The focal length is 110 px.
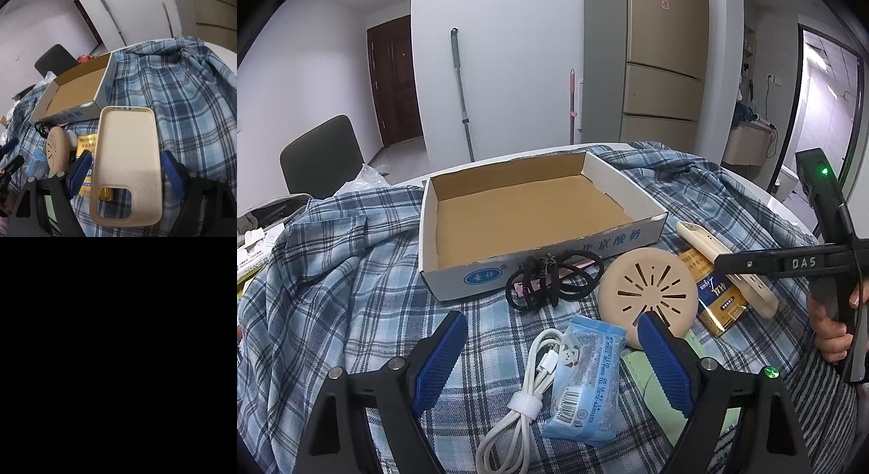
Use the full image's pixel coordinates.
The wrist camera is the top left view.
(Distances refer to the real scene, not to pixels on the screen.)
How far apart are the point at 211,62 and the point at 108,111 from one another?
6.68 inches

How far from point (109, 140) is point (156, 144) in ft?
0.175

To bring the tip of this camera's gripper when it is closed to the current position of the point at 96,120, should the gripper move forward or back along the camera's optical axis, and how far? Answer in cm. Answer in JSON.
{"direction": "forward", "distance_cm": 6.6}

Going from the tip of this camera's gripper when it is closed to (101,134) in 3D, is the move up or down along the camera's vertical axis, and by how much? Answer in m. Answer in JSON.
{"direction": "up", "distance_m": 0.022}

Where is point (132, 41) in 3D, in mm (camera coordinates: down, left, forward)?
(-898, -149, 1075)

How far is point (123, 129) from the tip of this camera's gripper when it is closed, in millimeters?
28

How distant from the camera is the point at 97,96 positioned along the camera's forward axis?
6.32 inches

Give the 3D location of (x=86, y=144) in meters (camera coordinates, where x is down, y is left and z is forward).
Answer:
(0.035, 0.043, 0.145)

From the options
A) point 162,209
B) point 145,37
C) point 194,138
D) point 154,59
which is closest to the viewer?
point 162,209

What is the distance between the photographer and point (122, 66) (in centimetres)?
26.2

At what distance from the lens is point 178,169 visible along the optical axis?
2.94 inches

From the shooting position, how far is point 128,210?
0.309 feet

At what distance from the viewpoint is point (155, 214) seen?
0.076 meters

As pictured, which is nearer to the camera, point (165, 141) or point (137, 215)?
point (137, 215)

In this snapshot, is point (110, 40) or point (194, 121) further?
point (110, 40)

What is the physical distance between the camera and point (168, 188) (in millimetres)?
90

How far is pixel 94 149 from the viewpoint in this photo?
137mm

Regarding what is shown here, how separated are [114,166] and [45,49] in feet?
8.219

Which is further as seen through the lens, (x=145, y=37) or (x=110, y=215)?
(x=145, y=37)

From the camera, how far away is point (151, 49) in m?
0.211

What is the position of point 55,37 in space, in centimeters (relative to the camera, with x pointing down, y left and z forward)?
(-182.0, 145.9, 173.0)

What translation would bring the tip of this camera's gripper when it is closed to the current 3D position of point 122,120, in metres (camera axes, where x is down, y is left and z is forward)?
(-0.037, 0.005, 0.011)

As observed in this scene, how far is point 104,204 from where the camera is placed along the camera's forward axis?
10.7 centimetres

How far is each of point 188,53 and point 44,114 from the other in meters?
0.390

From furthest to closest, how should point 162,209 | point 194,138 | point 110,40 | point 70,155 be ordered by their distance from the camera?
point 110,40, point 70,155, point 194,138, point 162,209

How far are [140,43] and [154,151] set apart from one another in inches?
14.88

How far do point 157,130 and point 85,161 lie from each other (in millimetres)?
94
